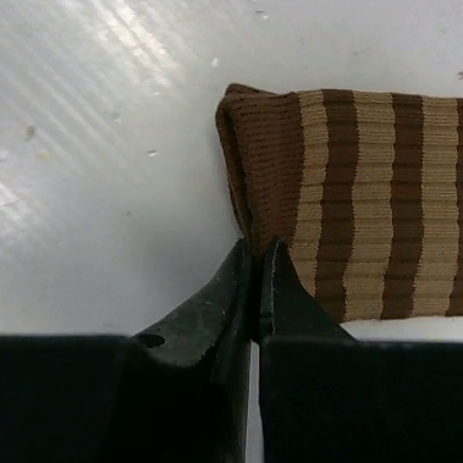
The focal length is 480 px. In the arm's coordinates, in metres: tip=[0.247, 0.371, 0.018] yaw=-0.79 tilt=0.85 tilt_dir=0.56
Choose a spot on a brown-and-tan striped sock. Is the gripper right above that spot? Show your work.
Brown-and-tan striped sock: pixel (440, 209)
Going straight down, the gripper lands at: (257, 250)
Gap right in the picture ≈ 0.064 m
Gap up in the picture ≈ 0.012 m
Picture right, in the arm's axes = (cos(yaw), sin(yaw)) = (cos(-0.79), sin(-0.79)) = (0.704, -0.710)
Picture up, in the arm's axes = (-sin(yaw), cos(yaw)) = (0.710, 0.704)
Move = gap right · picture right + gap up · picture up = 0.064 · (0.704, -0.710) + 0.012 · (0.710, 0.704) = (0.054, -0.037) m
Target = tip + move = (0.247, 0.371) + (0.054, -0.037) = (0.301, 0.334) m
Length of the move = √(0.054² + (-0.037)²) = 0.065 m
Lined up (within 0.02 m)? 0.065 ≥ 0.02, so no
